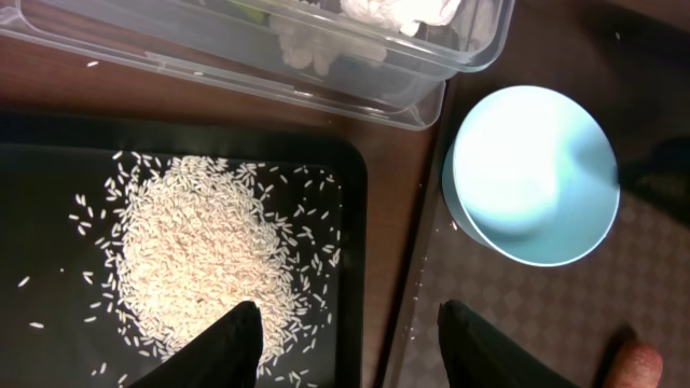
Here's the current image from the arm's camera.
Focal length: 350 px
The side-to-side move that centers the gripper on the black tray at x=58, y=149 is 0.190m left.
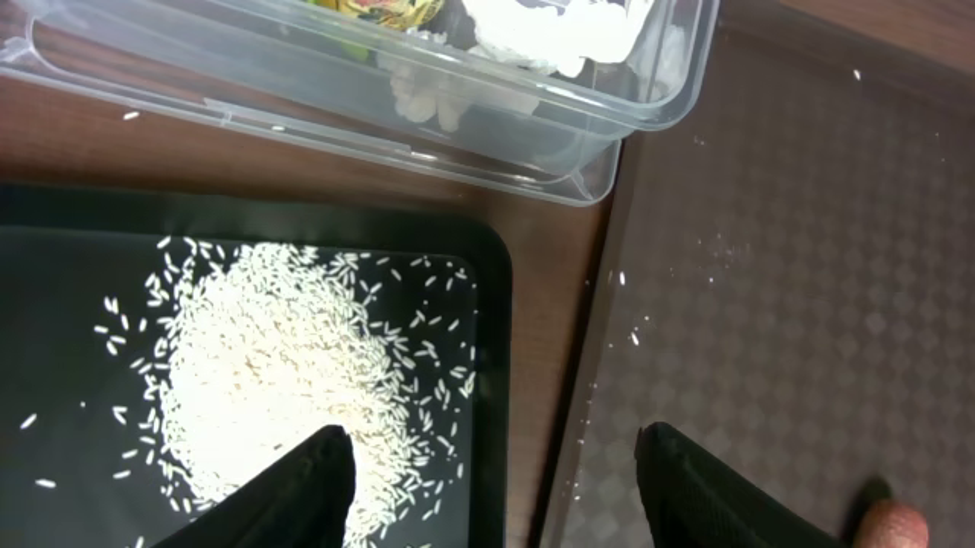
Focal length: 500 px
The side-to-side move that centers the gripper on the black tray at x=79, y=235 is 0.194m left.
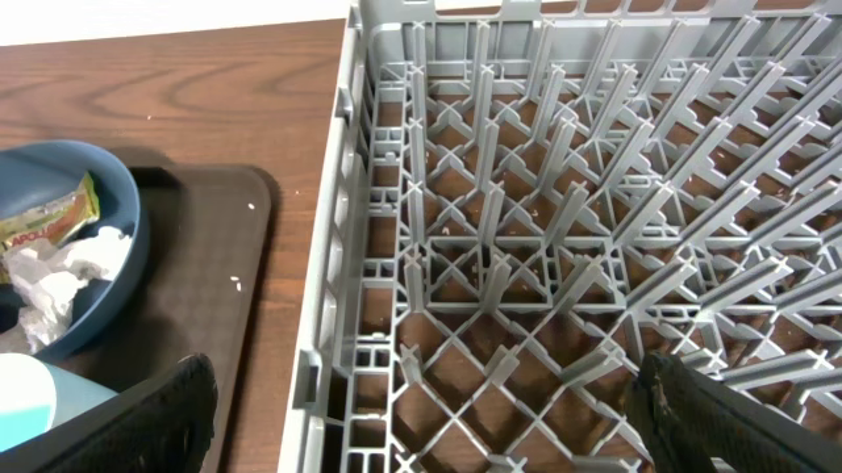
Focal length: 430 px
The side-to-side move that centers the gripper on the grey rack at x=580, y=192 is 0.102m right.
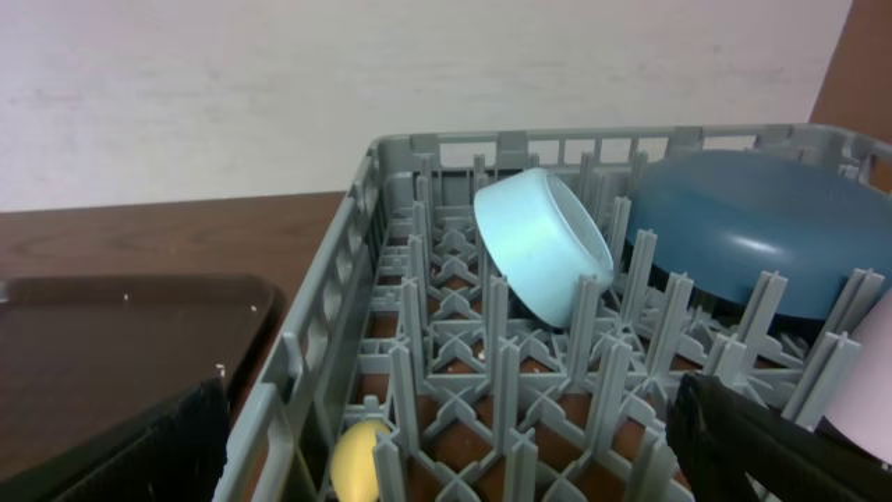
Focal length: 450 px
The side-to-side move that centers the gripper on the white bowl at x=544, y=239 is 0.062m right.
